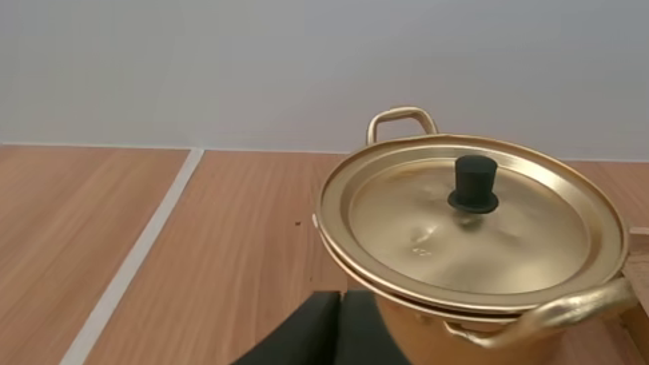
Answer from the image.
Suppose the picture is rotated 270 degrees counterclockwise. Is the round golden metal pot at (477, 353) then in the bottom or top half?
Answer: bottom
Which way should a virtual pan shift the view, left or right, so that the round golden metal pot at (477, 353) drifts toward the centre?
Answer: right
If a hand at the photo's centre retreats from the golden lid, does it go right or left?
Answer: left
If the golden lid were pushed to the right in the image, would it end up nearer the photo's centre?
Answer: no
